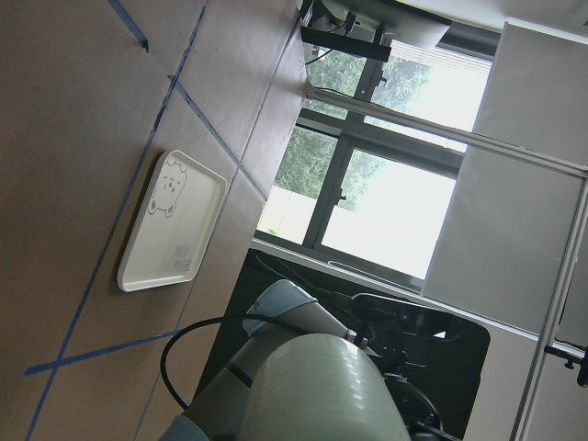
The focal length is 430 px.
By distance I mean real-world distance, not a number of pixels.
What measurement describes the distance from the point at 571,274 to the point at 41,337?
130.4 centimetres

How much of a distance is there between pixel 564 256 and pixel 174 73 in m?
1.19

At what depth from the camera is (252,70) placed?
2.811 feet

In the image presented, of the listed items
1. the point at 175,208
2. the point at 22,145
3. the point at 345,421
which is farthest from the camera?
the point at 175,208

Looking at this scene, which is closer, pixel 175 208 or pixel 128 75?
pixel 128 75

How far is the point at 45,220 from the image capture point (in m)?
0.43

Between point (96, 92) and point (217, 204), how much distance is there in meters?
0.47

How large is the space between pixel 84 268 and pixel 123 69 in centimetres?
24.1

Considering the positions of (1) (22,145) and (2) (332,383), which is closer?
(2) (332,383)

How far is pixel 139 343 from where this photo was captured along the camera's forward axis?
756 mm

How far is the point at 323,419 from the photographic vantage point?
0.390 ft

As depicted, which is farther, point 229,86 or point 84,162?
point 229,86

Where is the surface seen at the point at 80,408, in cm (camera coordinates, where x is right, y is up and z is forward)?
(-31.5, -27.3, 62.6)

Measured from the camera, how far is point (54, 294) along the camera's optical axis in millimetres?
482

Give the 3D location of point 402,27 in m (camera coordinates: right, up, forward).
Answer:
(0.260, 0.470, 1.025)

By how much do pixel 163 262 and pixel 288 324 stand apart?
1.187ft

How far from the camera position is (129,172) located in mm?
549

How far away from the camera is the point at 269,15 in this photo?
2.794ft

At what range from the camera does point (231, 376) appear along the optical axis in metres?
0.46

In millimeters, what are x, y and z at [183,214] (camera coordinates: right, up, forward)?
(-196, 15, 754)

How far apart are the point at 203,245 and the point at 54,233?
0.45 metres

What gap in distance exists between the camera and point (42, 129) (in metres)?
0.39

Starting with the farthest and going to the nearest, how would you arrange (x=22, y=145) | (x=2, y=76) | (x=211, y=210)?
(x=211, y=210), (x=22, y=145), (x=2, y=76)
